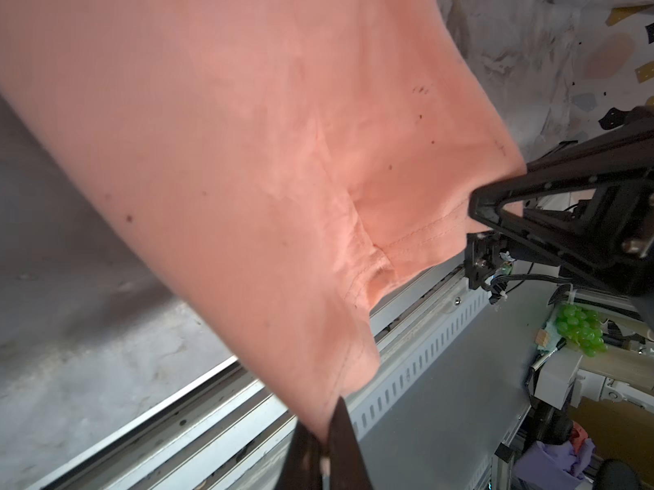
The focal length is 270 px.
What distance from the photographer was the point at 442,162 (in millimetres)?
149

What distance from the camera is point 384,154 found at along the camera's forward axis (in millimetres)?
155

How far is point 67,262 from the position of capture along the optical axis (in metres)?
0.112

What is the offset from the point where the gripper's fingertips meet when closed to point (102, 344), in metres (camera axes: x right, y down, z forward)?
(-0.101, -0.013, 0.032)

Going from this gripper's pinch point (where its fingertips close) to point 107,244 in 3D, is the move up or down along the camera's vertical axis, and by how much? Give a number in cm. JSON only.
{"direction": "up", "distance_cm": 5.5}

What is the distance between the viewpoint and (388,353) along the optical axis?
10.16 inches

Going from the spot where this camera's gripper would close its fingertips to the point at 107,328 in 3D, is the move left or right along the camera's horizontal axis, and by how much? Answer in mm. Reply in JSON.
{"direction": "left", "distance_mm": 99}

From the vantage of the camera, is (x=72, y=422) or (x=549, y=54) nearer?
(x=72, y=422)

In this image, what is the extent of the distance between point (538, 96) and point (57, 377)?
52.2 centimetres

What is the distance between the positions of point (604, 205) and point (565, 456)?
54.02 inches

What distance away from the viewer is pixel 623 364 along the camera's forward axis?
2.008ft

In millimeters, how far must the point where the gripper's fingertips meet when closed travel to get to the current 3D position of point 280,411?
120

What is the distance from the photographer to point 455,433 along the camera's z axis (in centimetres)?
40.4

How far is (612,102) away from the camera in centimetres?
45.8

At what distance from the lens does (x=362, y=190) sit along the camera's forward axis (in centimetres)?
16.3

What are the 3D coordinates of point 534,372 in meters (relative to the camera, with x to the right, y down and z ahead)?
(0.474, 0.272, 0.614)

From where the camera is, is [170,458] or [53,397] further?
[170,458]

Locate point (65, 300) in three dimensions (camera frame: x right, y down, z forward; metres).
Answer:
(-0.109, 0.022, 0.114)

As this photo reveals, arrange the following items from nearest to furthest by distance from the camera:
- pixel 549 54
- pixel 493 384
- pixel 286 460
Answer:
pixel 286 460 < pixel 549 54 < pixel 493 384

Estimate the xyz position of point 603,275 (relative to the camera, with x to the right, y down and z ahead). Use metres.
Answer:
(0.132, 0.014, 0.130)

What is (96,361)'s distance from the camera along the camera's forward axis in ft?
0.404

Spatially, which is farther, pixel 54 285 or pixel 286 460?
pixel 54 285

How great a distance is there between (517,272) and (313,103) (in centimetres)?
44.7

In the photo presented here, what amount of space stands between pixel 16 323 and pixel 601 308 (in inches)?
34.34

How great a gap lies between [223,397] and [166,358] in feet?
0.145

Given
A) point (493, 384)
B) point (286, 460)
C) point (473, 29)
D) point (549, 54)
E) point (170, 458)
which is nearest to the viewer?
point (286, 460)

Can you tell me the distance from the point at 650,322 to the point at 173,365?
0.230m
